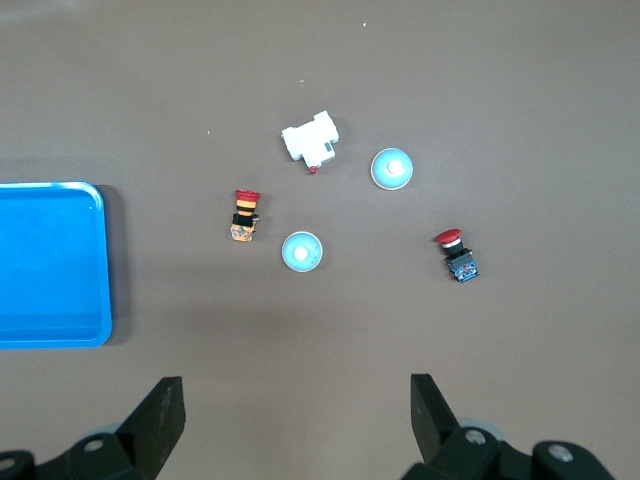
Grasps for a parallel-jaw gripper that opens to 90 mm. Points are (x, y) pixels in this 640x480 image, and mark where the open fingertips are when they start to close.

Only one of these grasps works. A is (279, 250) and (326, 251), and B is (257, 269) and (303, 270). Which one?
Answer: A

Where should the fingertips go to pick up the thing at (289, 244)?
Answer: [[281, 236], [324, 265]]

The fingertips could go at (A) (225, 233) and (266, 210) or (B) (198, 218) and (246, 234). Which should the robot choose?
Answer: A

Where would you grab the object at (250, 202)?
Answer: [[230, 213], [265, 218]]

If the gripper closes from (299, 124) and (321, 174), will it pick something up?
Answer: Yes

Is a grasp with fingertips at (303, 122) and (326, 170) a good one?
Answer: Yes

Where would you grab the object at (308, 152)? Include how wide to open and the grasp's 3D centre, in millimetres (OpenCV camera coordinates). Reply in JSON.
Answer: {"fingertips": [[285, 153], [341, 138]], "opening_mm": 90, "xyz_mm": [-13, -148, 601]}

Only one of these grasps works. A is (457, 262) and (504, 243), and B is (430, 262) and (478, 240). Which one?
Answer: B

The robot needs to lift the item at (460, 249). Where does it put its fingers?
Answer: [[438, 262], [472, 246]]

